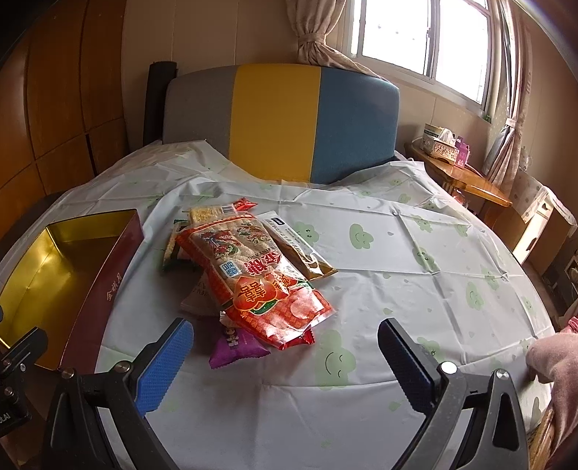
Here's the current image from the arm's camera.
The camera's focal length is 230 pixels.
Is distance camera to the gold-ended packet at (301, 249) smaller than 20 cm? True or false?
False.

Tell me which of the dark red outer wall at (103, 290) and the spot at pixel (181, 114) sits nearer to the lens.
The nearer one is the dark red outer wall at (103, 290).

How far off is the purple packet at (235, 348) from whoever took this picture?
It's about 17.7 cm away.

how far away is the purple packet at (235, 348) from the dark red outer wall at (103, 290)
Approximately 18.0 cm.

Check whether the distance from the camera to the spot at pixel (295, 76) exceeds 150 cm. True or false?
False.

How do the spot at pixel (350, 301) and the spot at pixel (313, 119) compare, which is closer to the camera?
It's the spot at pixel (350, 301).

Tell me the distance from the viewpoint to the spot at pixel (365, 79).
It's about 78.8 cm away.

